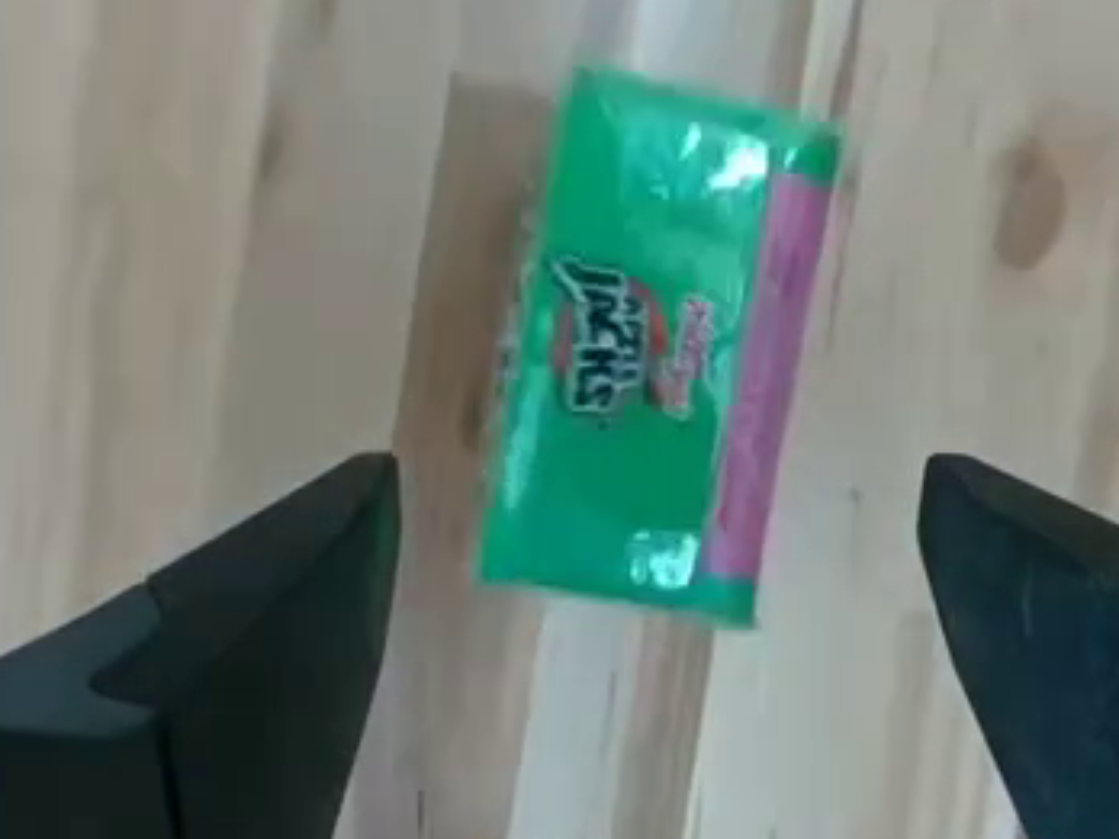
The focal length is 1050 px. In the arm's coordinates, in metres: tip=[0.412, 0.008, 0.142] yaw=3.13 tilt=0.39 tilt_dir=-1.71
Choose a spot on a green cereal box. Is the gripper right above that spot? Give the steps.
Green cereal box: at (670, 271)
Going straight down, the gripper lands at: (644, 474)
Gap right in the image ≈ 0.003 m
Gap up in the image ≈ 0.027 m
Image right, in the arm's axes = (cos(yaw), sin(yaw)) = (cos(3.13), sin(3.13)) = (-1.000, 0.012)
Image up, in the arm's axes = (-sin(yaw), cos(yaw)) = (-0.012, -1.000)
Move = gap right × image right + gap up × image up = 0.003 × (-1.000, 0.012) + 0.027 × (-0.012, -1.000) = (-0.003, -0.027) m
Goal = tip + move = (0.412, 0.008) + (-0.003, -0.027) = (0.409, -0.019) m
Length of the move = √((-0.003)² + (-0.027)²) = 0.027 m
Lined up (within 0.02 m)? 0.027 ≥ 0.02, so no
